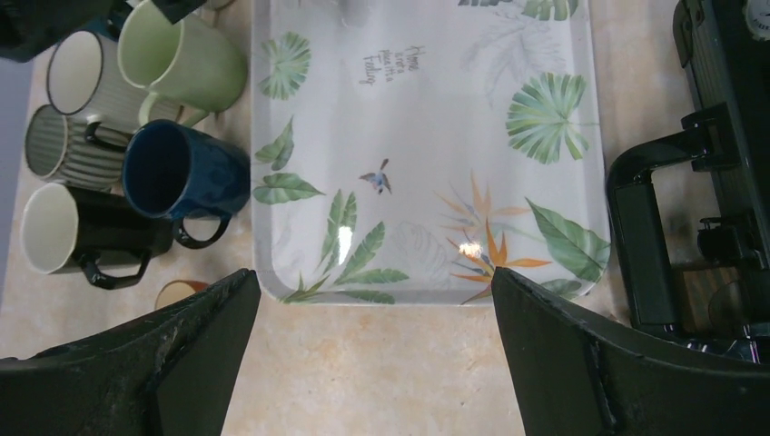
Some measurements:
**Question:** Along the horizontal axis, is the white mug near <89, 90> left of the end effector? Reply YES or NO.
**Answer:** YES

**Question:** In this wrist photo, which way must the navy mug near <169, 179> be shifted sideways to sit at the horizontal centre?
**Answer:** right

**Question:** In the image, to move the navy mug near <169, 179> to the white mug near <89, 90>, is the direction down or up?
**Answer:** up

